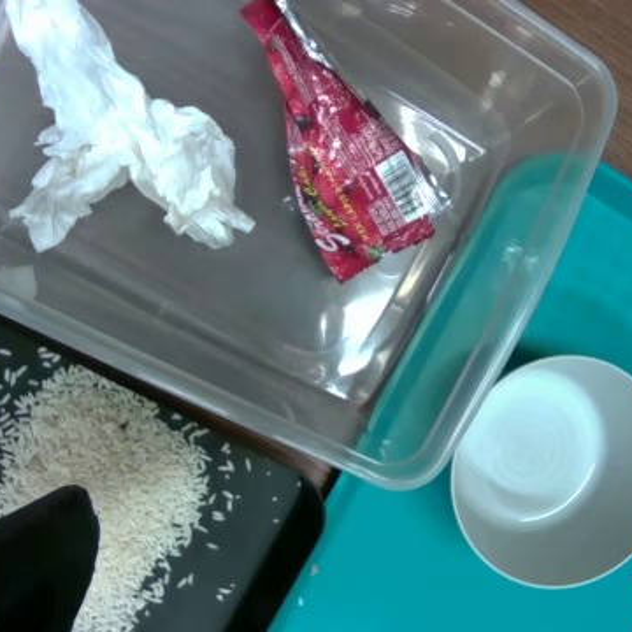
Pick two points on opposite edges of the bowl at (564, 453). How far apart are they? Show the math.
Actual size ≈ 12.3 cm
Edges: (507, 577), (615, 368)
Apparent size = √((615 − 507)² + (577 − 368)²) = 235 px
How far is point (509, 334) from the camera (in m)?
0.216
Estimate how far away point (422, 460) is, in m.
0.217
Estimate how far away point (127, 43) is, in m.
0.286
